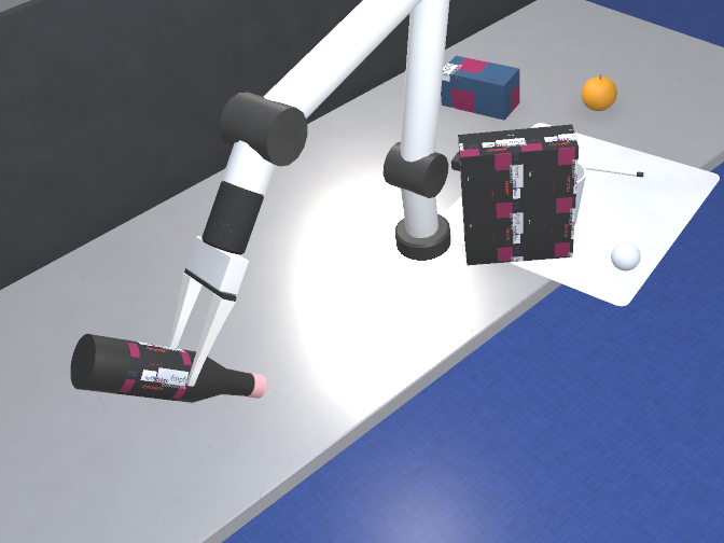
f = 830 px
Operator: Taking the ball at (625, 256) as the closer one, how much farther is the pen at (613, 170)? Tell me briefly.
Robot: 0.6 feet behind.
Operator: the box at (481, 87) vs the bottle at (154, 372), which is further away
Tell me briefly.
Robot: The box, by depth.
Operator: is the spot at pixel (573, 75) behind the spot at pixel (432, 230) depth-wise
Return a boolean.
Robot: true
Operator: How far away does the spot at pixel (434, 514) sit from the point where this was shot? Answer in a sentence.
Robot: The depth is 5.8 feet.
